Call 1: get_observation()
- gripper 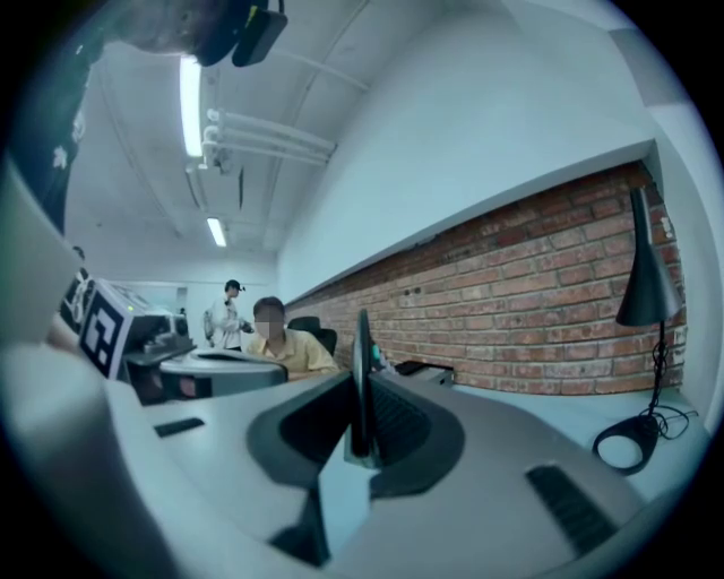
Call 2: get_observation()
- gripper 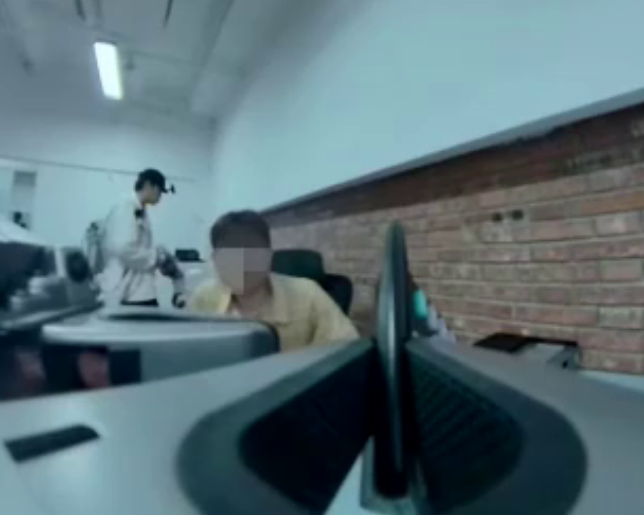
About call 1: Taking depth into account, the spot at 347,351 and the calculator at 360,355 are 1.34 m apart.
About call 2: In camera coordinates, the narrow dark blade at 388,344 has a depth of 0.11 m.
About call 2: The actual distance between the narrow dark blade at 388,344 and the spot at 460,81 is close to 0.95 m.
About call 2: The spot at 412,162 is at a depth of 1.03 m.
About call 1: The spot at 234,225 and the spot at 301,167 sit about 2.22 m from each other.
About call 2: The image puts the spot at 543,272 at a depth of 0.74 m.
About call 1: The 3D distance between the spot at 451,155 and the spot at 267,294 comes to 4.76 m.
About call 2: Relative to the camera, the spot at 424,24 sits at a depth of 0.89 m.
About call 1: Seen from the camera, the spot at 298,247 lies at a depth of 2.35 m.
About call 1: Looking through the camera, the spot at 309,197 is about 2.03 m away.
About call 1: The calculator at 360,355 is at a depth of 0.11 m.
